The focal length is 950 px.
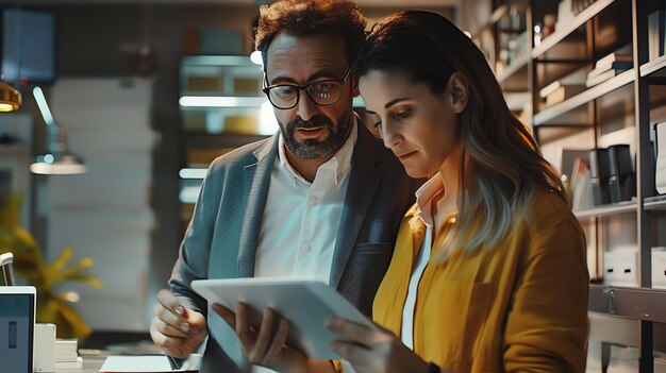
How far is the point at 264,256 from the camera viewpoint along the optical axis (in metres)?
2.32

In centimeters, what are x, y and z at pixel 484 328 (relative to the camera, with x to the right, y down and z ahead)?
(27, 25, 168)

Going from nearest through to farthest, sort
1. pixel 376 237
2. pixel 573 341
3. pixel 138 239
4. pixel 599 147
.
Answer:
pixel 573 341, pixel 376 237, pixel 599 147, pixel 138 239

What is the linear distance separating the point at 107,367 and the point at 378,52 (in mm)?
1104

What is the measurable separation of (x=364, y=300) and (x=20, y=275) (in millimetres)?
6135

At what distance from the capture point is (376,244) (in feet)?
7.01

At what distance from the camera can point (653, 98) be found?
4.18 m

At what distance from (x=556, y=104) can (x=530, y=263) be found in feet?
12.0

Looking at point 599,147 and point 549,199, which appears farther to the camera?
point 599,147

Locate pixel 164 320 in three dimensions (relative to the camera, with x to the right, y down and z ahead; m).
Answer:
(-0.38, 0.30, 2.12)

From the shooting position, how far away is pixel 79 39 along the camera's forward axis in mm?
7918

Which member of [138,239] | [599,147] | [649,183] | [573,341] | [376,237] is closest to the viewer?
[573,341]

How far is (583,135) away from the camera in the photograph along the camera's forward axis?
5.31 meters

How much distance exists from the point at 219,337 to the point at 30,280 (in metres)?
5.69

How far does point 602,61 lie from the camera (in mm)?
4414

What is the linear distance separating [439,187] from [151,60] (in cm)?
623

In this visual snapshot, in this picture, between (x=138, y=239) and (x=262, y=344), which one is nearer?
(x=262, y=344)

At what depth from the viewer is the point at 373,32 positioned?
189 centimetres

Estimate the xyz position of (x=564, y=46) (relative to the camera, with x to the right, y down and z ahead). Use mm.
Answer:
(1287, -781, 5266)

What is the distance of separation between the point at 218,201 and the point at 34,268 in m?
5.71

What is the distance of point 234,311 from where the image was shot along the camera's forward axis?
72.8 inches

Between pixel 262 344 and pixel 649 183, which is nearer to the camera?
pixel 262 344

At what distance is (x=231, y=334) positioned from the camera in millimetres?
2357
